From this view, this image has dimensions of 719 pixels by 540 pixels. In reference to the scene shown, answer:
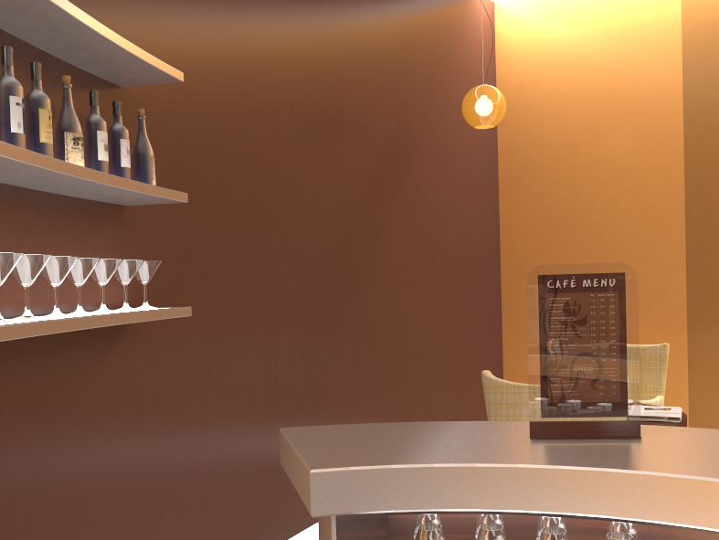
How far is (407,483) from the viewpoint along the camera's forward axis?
1.68m

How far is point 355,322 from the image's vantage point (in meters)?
5.09

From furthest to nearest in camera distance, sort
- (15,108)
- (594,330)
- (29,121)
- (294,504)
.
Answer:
(294,504)
(29,121)
(15,108)
(594,330)

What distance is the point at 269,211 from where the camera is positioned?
427 centimetres

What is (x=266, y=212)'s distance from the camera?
424 cm

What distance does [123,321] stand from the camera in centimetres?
251

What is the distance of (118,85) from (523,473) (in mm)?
2171

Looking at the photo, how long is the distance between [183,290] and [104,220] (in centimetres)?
64

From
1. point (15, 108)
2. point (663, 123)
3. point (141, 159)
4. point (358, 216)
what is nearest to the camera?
point (15, 108)

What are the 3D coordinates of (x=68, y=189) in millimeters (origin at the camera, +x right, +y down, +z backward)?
(-902, -248, -2523)

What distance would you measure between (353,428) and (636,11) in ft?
17.0

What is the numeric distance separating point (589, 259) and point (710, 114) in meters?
1.36

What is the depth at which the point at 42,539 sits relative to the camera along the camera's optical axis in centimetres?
245

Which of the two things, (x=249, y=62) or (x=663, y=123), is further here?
(x=663, y=123)

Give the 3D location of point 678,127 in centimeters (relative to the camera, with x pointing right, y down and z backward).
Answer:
(235, -105, -601)

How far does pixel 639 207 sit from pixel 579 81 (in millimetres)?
1122

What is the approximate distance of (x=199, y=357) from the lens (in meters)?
3.59

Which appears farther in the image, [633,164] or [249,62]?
[633,164]

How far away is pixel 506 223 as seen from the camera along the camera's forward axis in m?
6.86

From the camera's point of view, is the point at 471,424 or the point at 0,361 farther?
the point at 0,361

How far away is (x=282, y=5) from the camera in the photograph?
4474 millimetres

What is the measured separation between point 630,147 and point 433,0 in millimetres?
1863

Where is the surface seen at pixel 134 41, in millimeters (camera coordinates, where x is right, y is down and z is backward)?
(-874, -887, -3190)
